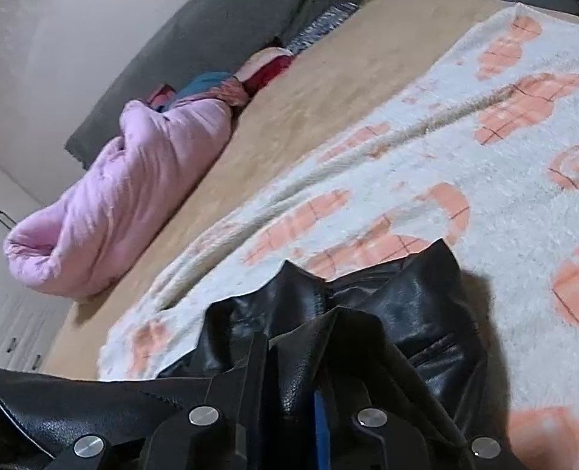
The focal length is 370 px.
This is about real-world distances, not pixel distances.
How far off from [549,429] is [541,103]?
32.0cm

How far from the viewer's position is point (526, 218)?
25.2 cm

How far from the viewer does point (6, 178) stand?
2.374 m

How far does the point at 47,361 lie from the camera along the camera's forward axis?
1.227 metres

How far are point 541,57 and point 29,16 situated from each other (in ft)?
8.958

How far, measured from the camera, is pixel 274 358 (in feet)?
0.337

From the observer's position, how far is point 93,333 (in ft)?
3.088

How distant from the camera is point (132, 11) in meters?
1.775

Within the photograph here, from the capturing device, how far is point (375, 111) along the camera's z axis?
58.1 cm

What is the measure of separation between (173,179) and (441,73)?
823 mm

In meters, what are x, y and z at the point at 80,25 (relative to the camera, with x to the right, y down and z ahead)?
(-1.297, -1.333, 1.789)

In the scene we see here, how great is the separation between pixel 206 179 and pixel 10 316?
196.0cm

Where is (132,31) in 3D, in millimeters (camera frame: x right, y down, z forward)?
(-936, -1234, 1850)

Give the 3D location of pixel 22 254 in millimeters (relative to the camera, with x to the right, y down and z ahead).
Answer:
(-919, 55, 1042)

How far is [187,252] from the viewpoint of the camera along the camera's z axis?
694mm

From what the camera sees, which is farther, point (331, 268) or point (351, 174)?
point (351, 174)

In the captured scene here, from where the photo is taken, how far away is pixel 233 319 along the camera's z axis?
43.4 centimetres

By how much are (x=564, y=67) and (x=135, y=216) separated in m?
1.073

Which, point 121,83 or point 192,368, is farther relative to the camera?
point 121,83

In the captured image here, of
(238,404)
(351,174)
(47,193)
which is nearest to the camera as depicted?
(238,404)

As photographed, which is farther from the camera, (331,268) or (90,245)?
(90,245)

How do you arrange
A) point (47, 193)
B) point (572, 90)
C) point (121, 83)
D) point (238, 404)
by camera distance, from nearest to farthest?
point (238, 404), point (572, 90), point (121, 83), point (47, 193)

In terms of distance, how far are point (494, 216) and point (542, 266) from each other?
0.072 meters
